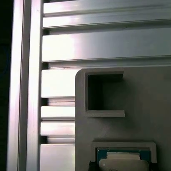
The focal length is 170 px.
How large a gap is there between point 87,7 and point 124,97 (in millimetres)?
111

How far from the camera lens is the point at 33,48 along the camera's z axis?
0.596 feet

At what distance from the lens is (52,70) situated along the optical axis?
0.178 m

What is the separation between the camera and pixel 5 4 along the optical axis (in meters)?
1.245

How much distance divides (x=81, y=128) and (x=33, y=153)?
69 mm

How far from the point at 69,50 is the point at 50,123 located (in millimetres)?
80

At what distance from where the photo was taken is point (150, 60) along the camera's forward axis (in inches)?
6.61

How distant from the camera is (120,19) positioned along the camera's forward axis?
6.97 inches

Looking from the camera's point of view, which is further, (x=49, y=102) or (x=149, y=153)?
(x=49, y=102)

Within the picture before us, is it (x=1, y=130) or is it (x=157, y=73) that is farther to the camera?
(x=1, y=130)

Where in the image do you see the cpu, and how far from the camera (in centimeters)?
(123, 170), 11.4 centimeters

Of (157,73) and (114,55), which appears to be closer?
(157,73)

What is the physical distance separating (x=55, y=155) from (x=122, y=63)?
4.57 inches

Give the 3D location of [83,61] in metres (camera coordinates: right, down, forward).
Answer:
(-0.002, -0.025, 0.178)

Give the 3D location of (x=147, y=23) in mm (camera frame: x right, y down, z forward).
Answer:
(65, -66, 172)

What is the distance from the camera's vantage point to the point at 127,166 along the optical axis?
0.115m

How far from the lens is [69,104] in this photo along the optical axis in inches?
6.87

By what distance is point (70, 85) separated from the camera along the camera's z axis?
0.177m
